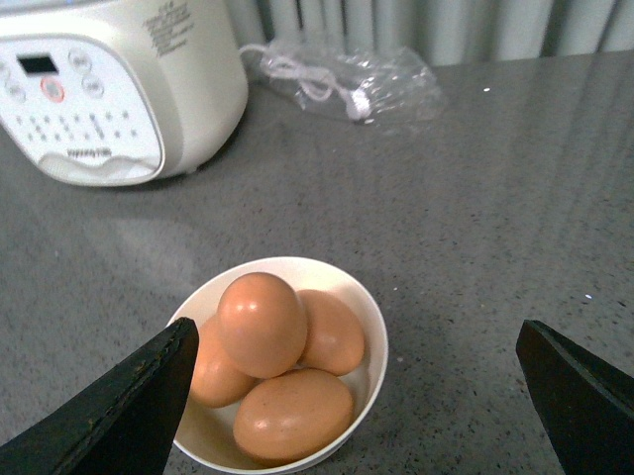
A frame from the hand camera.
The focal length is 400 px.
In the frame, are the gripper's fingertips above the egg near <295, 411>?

Yes.

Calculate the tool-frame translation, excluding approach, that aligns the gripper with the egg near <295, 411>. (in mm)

You'd move 18 millimeters left and 82 millimeters down.

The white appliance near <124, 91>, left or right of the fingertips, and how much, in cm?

Approximately 16 centimeters left.

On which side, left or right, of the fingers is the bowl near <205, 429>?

Left, I think.

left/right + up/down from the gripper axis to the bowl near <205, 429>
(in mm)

It's 63 millimeters left and 106 millimeters down.

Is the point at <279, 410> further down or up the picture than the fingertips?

The point at <279, 410> is further down in the picture.

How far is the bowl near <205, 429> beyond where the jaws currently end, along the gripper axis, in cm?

Around 4 centimeters forward.

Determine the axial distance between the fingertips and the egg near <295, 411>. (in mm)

37 millimeters ahead.

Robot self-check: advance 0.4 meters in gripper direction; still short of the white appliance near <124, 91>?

No.

